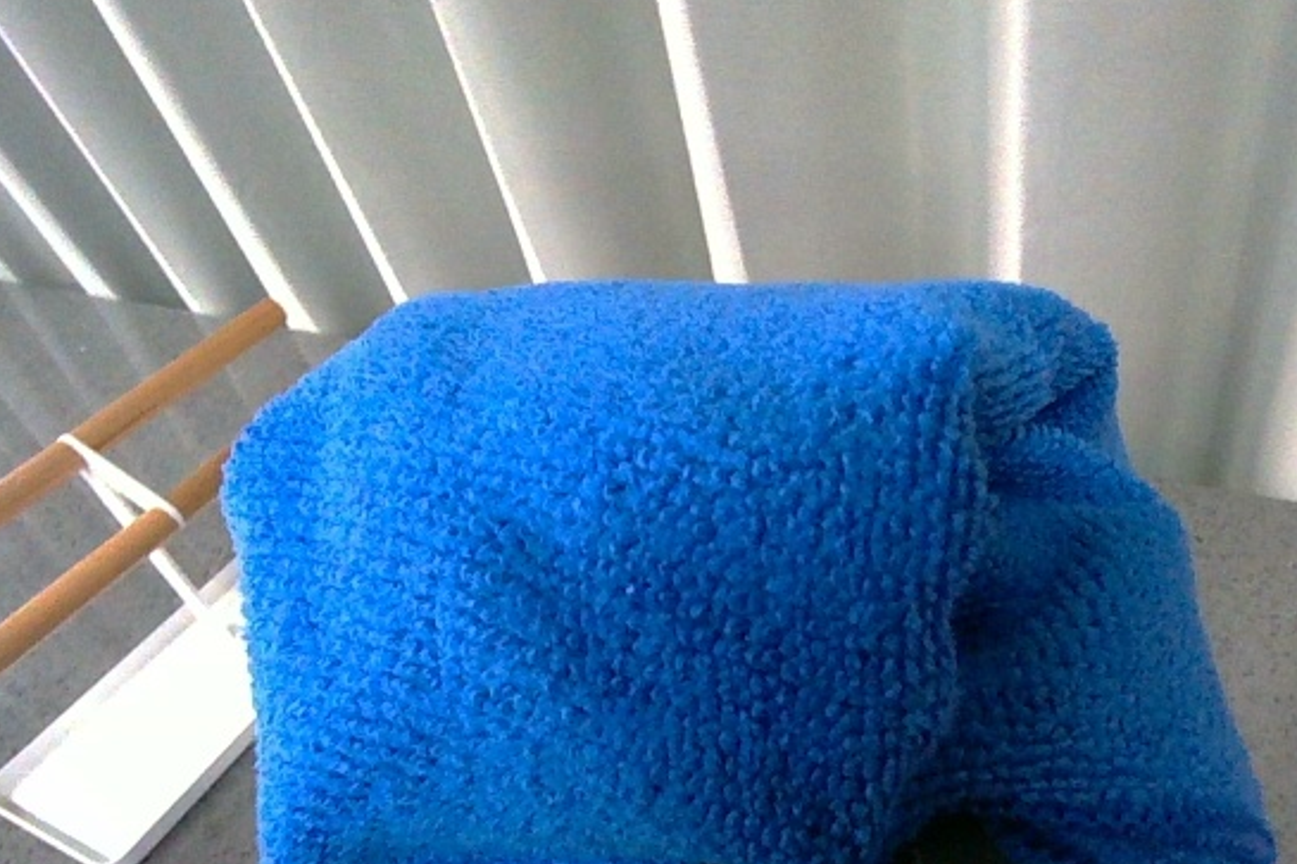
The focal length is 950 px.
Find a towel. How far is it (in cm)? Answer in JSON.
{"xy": [648, 581], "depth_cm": 7.4}
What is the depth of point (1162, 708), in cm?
8.8
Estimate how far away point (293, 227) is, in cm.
69.5
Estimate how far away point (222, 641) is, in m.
0.507
